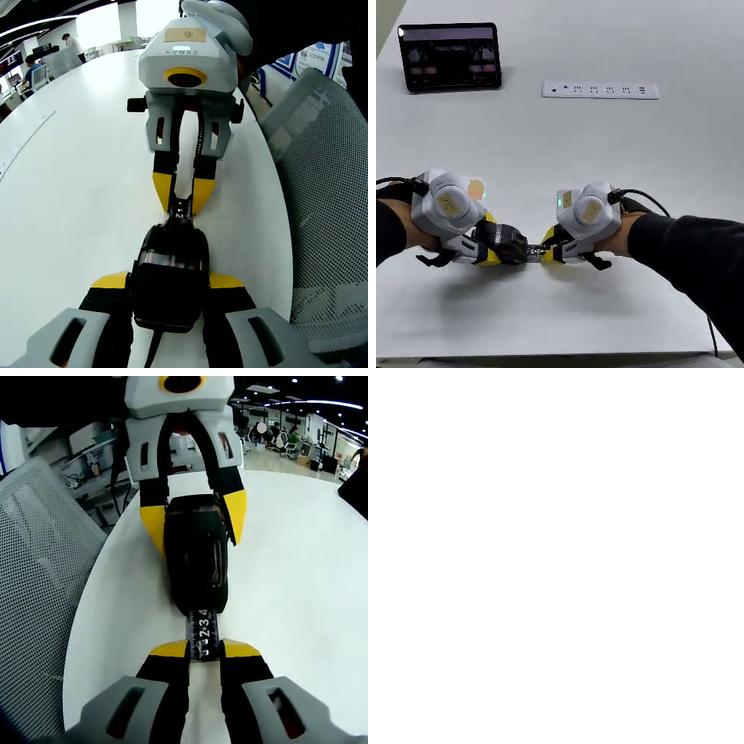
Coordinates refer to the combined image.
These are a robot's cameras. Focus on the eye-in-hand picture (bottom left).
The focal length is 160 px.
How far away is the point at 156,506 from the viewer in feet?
0.40

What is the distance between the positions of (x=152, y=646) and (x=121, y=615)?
0.05m

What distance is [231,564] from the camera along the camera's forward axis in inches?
6.98

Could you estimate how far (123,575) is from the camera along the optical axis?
191mm

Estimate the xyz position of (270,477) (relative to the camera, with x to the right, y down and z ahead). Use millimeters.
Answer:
(228, -228, 357)

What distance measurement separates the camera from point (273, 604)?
136 mm

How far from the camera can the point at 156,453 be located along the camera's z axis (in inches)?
4.22

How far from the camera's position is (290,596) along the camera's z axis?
137 mm

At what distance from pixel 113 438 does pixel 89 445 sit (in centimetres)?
45.8

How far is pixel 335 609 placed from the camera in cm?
11.1

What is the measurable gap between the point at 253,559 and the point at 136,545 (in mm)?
158

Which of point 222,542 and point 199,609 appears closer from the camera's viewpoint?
point 222,542

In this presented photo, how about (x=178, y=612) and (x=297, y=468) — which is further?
(x=297, y=468)

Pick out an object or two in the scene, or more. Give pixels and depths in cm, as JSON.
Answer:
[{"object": "barely drawn blade", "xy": [203, 629], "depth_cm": 11.8}]

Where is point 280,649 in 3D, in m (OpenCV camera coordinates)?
(0.081, 0.077, 0.105)

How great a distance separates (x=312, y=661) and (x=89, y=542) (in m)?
0.32

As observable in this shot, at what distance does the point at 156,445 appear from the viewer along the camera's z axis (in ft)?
0.34

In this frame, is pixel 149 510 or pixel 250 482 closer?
pixel 149 510
